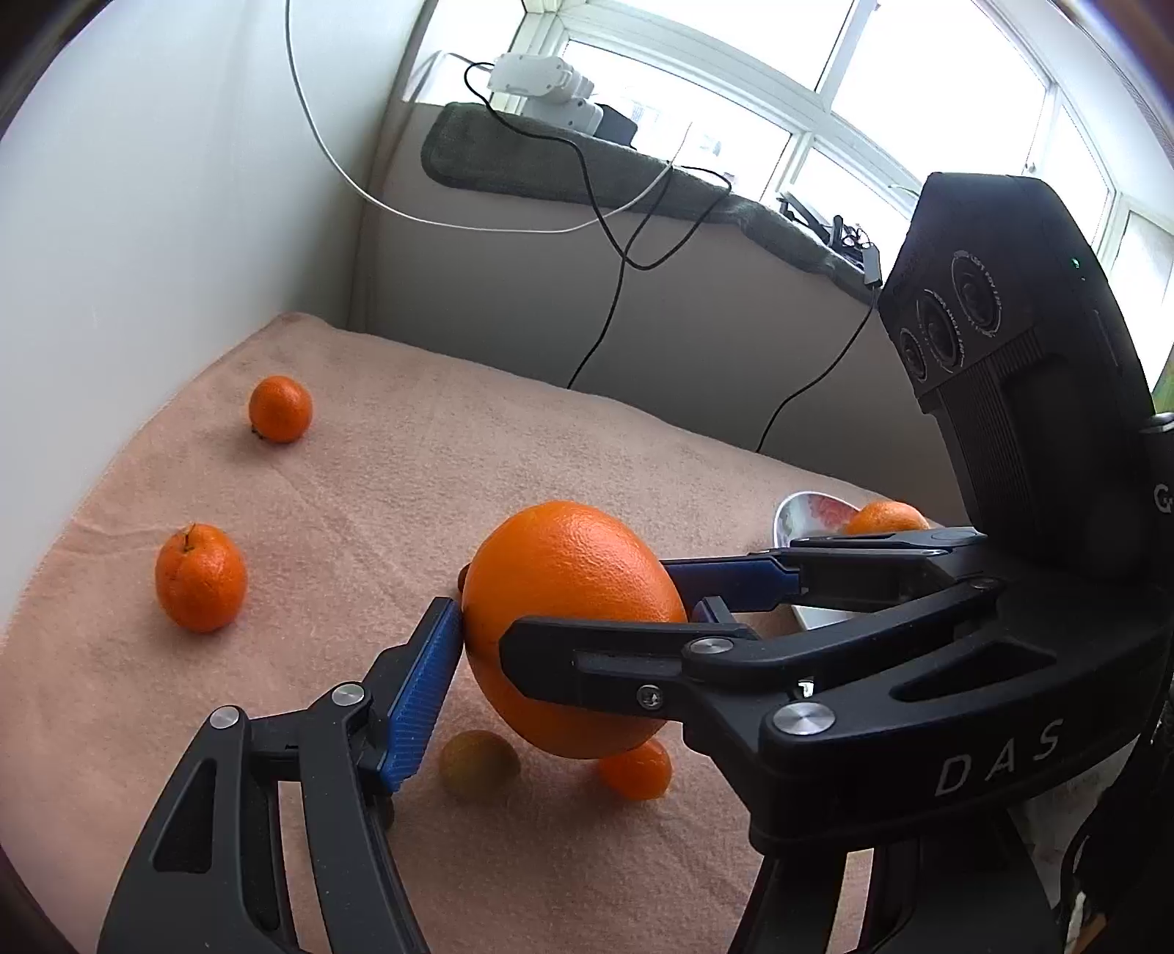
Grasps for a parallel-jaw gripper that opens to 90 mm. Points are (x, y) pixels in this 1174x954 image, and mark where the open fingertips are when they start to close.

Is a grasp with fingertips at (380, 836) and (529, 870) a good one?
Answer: No

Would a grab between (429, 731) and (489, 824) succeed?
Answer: Yes

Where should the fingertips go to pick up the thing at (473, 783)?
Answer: [[418, 729], [534, 806]]

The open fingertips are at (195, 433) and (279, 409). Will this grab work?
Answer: No

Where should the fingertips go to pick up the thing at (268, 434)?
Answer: [[238, 430], [322, 406]]

